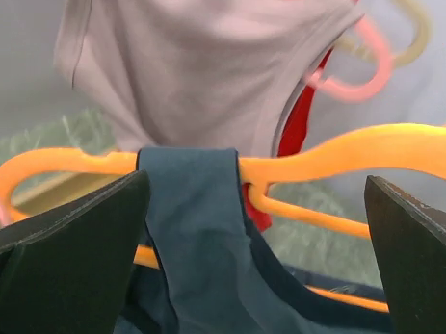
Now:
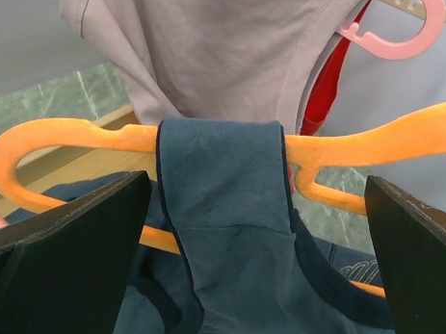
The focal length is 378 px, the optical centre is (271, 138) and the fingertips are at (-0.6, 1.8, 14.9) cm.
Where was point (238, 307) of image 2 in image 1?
[208, 312]
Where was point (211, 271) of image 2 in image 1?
[183, 278]
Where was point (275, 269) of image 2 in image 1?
[236, 270]
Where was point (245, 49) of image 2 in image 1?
[222, 95]
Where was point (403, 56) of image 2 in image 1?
[359, 98]
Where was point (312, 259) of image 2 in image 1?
[267, 262]
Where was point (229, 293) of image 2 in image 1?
[200, 298]
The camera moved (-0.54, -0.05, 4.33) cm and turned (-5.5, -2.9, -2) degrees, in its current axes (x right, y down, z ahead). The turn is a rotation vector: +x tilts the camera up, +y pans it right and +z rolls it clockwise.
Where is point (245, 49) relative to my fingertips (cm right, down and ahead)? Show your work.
In image 1: (222, 95)
Lens distortion: small
Corrected for the turn = (222, 95) rotated by (5.5, 2.9, 2) degrees = (243, 57)
Disparity in y = 57 - 49 = 8 px, too small to triangulate
Depth ~ 38.3 cm
Right of the camera = (x - centre x) * depth / focal length = (245 - 271) * 38.3 / 378 = -2.6 cm
Down from the camera = (y - centre y) * depth / focal length = (49 - 138) * 38.3 / 378 = -9.0 cm
Offset = (right, down, depth) - fingertips = (-2.6, -9.0, 38.3) - (-0.6, 1.8, 14.9) = (-2.0, -10.8, 23.4) cm
Between the fingers? no
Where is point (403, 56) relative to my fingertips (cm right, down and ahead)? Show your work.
In image 1: (359, 98)
Lens distortion: small
Corrected for the turn = (359, 98) rotated by (5.5, 2.9, 2) degrees = (383, 64)
Disparity in x = 383 - 403 = -20 px
Pixels from centre = 383 - 271 = 112 px
Depth = (focal length * move right - pixels from centre * move ahead) / disparity = (378 * (-0.54) - 112 * 4.33) / (-20) = (-204.12 - 484.96) / (-20) = -689.08 / (-20) = 34.5 cm
Right of the camera = (x - centre x) * depth / focal length = (403 - 271) * 34.5 / 378 = 12.0 cm
Down from the camera = (y - centre y) * depth / focal length = (56 - 138) * 34.5 / 378 = -7.5 cm
Offset = (right, down, depth) - fingertips = (12.0, -7.5, 34.5) - (-0.6, 1.8, 14.9) = (12.6, -9.3, 19.6) cm
Between the fingers? no
